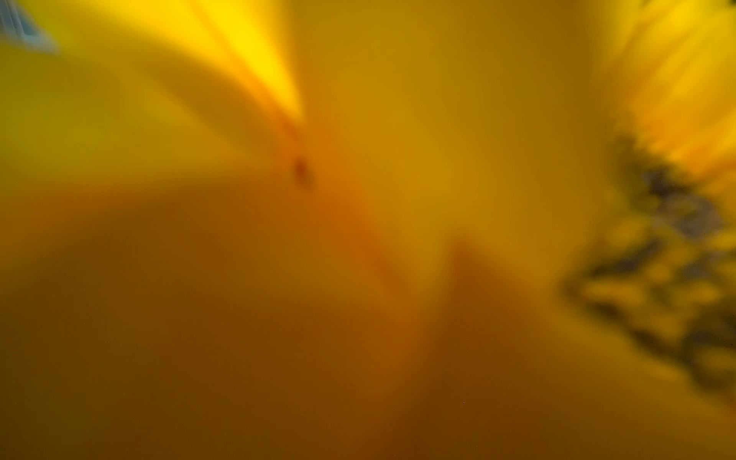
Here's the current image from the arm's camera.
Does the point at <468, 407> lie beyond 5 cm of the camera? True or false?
False.
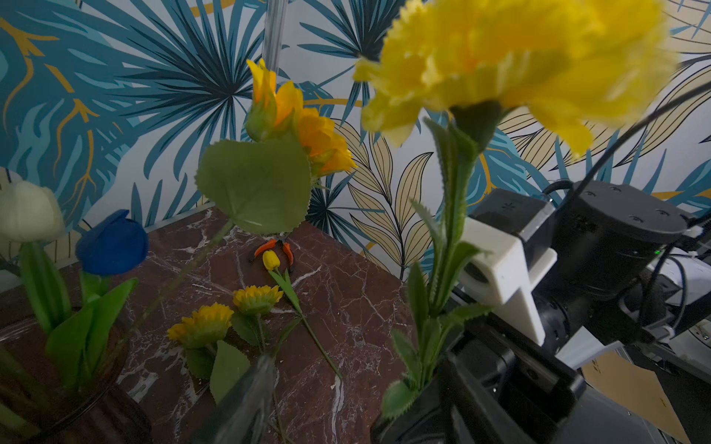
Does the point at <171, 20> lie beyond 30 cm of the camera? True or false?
True.
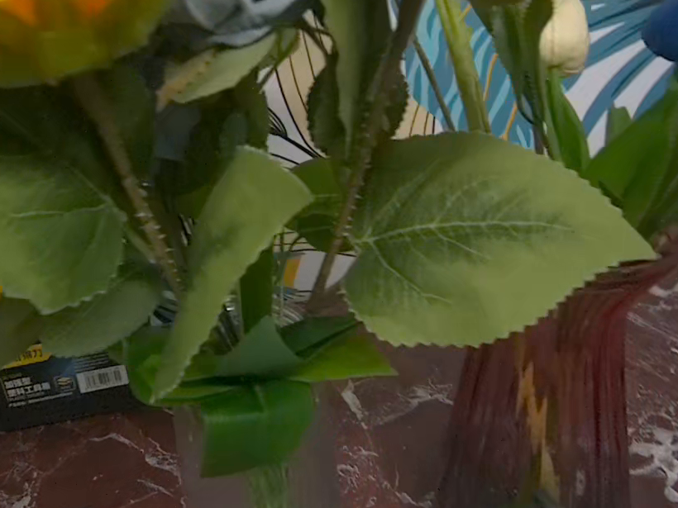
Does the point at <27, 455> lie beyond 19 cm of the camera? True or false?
True.
